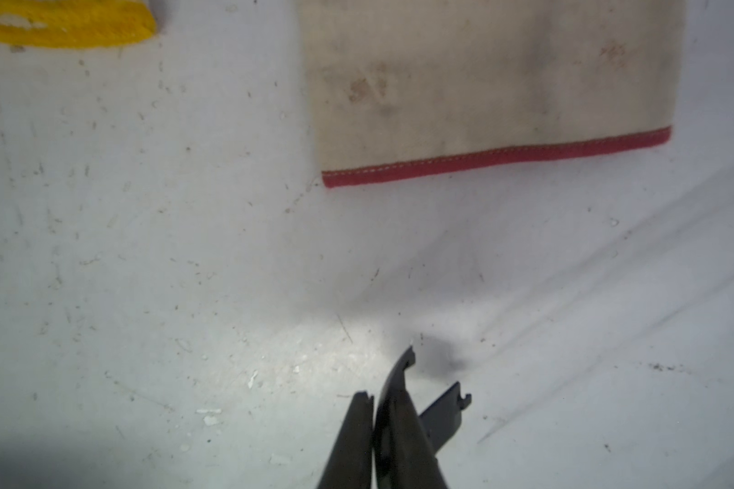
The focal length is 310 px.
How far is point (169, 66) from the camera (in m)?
0.12
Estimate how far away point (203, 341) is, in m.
0.13
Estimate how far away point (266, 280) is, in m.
0.13
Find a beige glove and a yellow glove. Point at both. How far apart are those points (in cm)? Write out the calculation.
Beige glove: at (491, 83), depth ≈ 11.0 cm
Yellow glove: at (51, 18), depth ≈ 9.8 cm
Gap across the image ≈ 14.6 cm
Depth gap = 11.0 - 9.8 = 1.2 cm
Total distance = √(gap across the image² + depth gap²) = √(14.6² + 1.2²) = 14.6 cm
